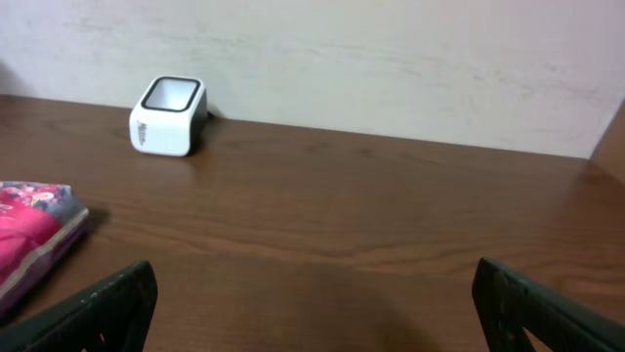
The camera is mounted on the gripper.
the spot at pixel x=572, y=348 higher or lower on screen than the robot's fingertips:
Lower
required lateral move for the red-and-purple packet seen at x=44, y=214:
Left
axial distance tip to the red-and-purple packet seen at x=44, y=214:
155 millimetres
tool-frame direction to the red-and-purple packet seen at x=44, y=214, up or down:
Down
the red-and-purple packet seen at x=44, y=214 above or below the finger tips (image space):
Above
